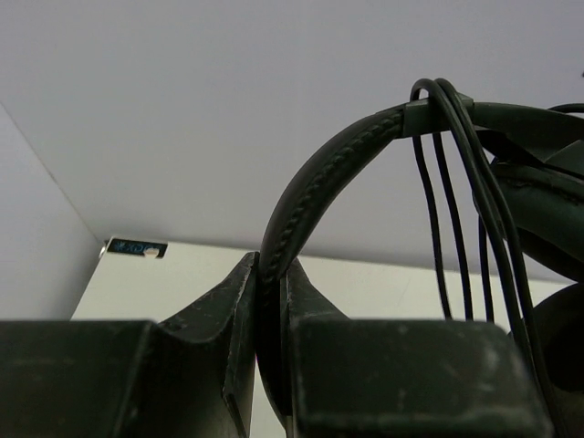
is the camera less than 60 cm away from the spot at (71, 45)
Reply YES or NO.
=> YES
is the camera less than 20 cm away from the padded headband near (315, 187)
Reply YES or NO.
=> YES
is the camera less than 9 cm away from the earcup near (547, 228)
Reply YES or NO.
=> NO
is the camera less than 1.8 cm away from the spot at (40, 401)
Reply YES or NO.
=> NO
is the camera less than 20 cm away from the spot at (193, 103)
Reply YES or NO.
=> NO
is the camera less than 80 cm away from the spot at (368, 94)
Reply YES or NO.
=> YES
